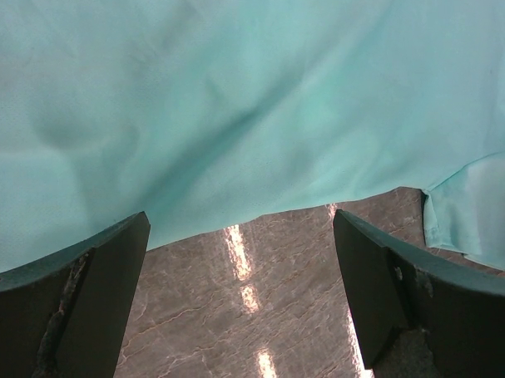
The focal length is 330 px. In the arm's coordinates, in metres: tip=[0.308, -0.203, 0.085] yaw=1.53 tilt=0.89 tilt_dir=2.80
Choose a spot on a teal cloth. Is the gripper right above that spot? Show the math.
Teal cloth: pixel (204, 104)
Where the gripper would land: (203, 203)
Gap right in the picture ≈ 0.000 m
Gap up in the picture ≈ 0.065 m
Picture right, in the arm's axes = (cos(yaw), sin(yaw)) = (cos(1.53), sin(1.53)) = (0.041, 0.999)
Picture up, in the arm's axes = (-sin(yaw), cos(yaw)) = (-0.999, 0.041)
Move = gap right * picture right + gap up * picture up = 0.000 * (0.041, 0.999) + 0.065 * (-0.999, 0.041) = (-0.065, 0.003) m
New position = tip + move = (0.308, -0.203) + (-0.065, 0.003) = (0.243, -0.200) m
Length of the move = sqrt((-0.065)^2 + 0.003^2) = 0.065 m
Lined up (within 0.02 m)? 0.065 >= 0.02, so no
